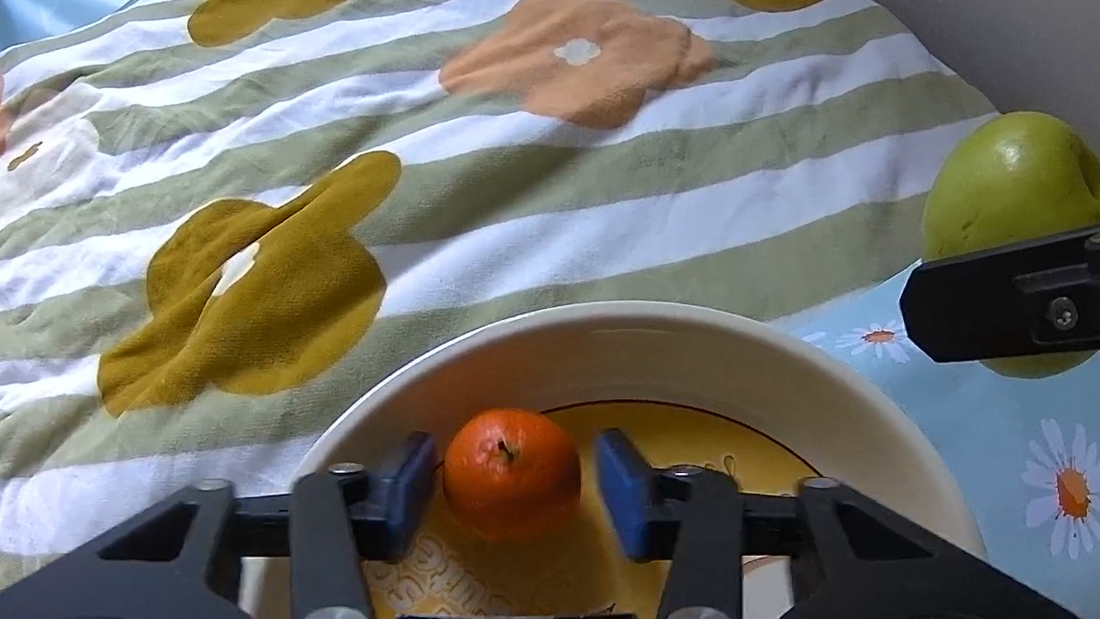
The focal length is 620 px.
<question>Determine the physical width of the orange at (510, 466).</question>
<answer>3.3 centimeters.</answer>
<question>Tell me how far it is between the bowl at (725, 391) and the green apple at (1022, 180).</question>
<answer>10.9 centimeters.</answer>
<question>Does the orange at (510, 466) or the bowl sit farther from the camera?</question>
<answer>The bowl.</answer>
<question>How far into the scene is the green apple, counting from the camera?</question>
<answer>7.7 centimeters.</answer>
